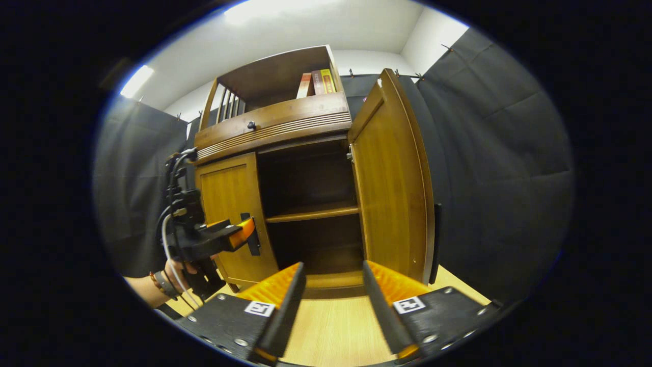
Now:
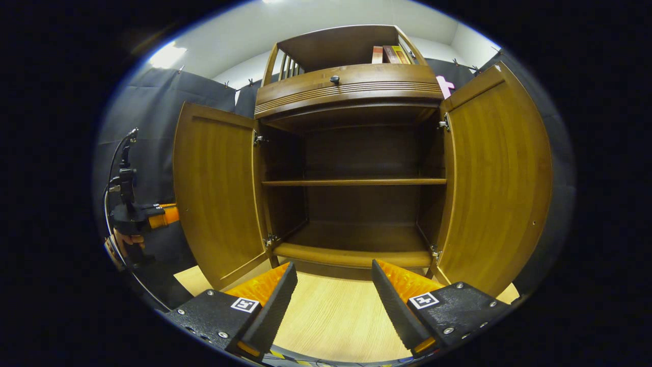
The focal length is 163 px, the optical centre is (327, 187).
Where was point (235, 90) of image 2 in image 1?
[187, 123]
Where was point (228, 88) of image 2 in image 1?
[180, 121]
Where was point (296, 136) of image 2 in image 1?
hidden
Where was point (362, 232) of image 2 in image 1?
[306, 256]
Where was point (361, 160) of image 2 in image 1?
[296, 190]
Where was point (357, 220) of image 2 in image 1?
[302, 245]
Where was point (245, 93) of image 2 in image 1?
[196, 125]
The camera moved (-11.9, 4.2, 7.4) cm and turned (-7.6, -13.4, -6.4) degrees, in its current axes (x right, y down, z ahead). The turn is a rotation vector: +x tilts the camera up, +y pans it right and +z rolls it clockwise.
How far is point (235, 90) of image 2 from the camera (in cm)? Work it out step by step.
Match in image 1: (187, 123)
Lens distortion: too large to triangulate
Depth ≈ 103.8 cm
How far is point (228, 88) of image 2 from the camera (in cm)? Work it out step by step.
Match in image 1: (180, 121)
Lens distortion: too large to triangulate
Depth ≈ 96.4 cm
